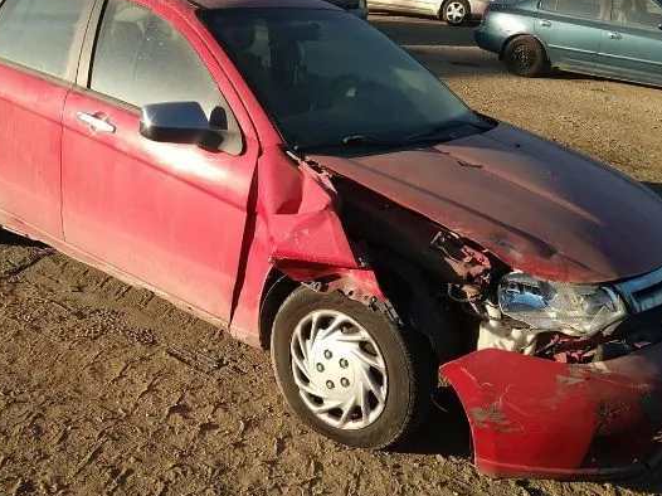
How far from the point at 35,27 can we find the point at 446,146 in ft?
7.52

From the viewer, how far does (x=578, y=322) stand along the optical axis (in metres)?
2.73

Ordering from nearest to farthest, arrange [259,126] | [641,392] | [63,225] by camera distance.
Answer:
[641,392], [259,126], [63,225]

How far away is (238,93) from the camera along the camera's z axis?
3.28 meters

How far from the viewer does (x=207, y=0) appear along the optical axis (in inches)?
147

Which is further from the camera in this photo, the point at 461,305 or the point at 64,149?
the point at 64,149

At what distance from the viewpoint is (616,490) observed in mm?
3042

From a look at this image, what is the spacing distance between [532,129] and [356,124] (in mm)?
5669

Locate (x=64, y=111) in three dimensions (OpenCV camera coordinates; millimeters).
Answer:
(-1304, -669, 3730)

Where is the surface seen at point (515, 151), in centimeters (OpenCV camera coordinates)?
(85, -45, 363)

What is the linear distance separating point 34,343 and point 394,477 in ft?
6.02

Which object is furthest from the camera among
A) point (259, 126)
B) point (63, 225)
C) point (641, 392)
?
point (63, 225)

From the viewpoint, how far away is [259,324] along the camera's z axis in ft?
10.6

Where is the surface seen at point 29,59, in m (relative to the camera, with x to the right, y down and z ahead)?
(-1.60, -1.00, 4.02)

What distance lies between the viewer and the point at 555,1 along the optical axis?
464 inches

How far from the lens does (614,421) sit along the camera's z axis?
267cm

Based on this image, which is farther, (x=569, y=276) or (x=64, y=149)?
(x=64, y=149)

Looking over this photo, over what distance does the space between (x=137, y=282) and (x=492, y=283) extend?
1.72 m

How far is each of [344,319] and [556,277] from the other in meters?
0.79

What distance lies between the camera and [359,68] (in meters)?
3.94

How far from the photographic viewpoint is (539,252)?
2.78 m

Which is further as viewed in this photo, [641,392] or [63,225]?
[63,225]

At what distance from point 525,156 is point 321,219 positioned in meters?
1.18
